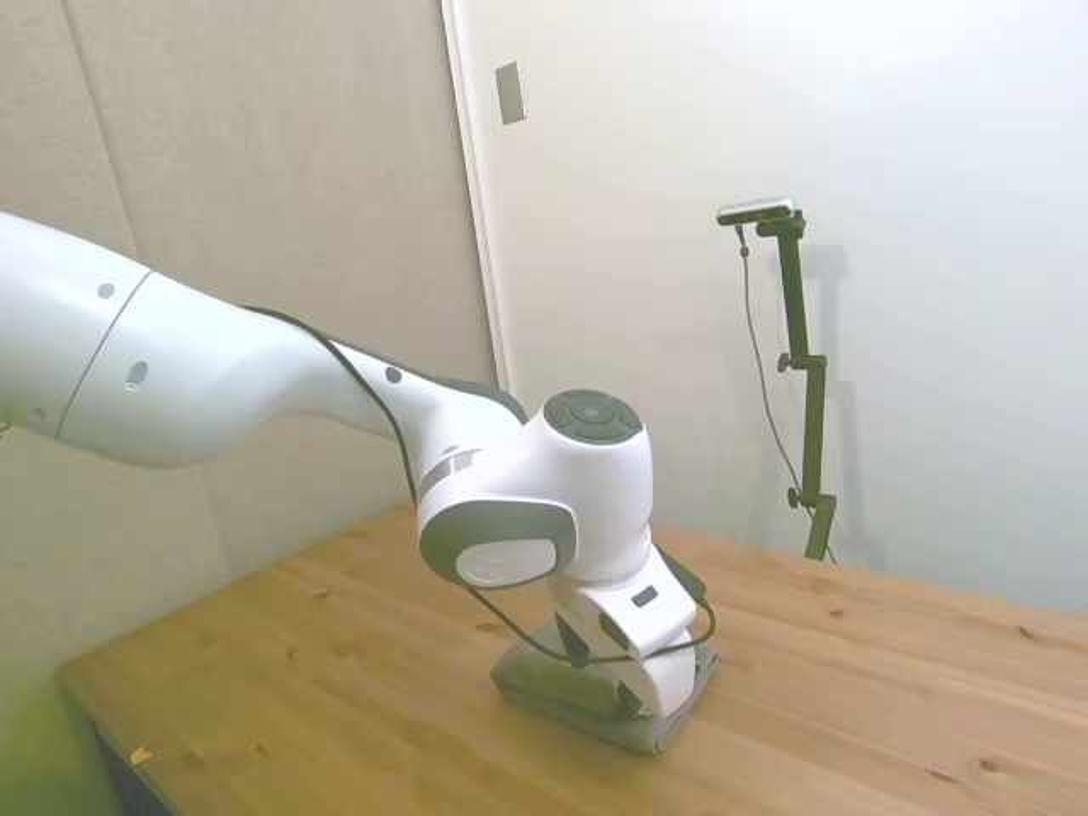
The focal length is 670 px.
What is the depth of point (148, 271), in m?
0.375
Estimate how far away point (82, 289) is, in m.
0.339
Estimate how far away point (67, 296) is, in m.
0.334
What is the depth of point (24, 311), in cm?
32.4
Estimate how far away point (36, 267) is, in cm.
33.1
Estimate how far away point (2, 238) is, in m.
0.330
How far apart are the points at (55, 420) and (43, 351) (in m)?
0.040
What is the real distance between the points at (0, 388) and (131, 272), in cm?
8.4
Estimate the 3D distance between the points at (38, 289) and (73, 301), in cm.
1.5
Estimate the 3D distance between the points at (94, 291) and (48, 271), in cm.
2.1
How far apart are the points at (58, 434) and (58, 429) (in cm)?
0.7
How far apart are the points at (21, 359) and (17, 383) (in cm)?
1.3
